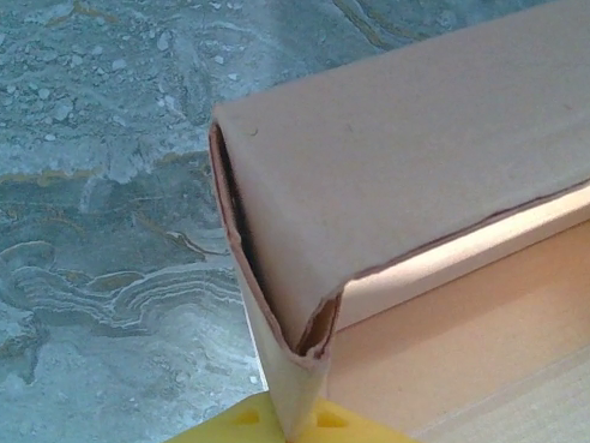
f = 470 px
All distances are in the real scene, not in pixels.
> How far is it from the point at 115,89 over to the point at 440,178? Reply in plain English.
My estimate is 116 mm.
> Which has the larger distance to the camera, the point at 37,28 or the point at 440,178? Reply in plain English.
The point at 37,28.
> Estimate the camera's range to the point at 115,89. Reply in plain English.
149 mm or so.
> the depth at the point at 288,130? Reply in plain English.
It's roughly 80 mm from the lens.
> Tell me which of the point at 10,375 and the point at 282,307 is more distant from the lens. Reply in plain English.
The farther one is the point at 10,375.
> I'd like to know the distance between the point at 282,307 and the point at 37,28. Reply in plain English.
~128 mm
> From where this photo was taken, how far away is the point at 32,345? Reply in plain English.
Depth: 146 mm.
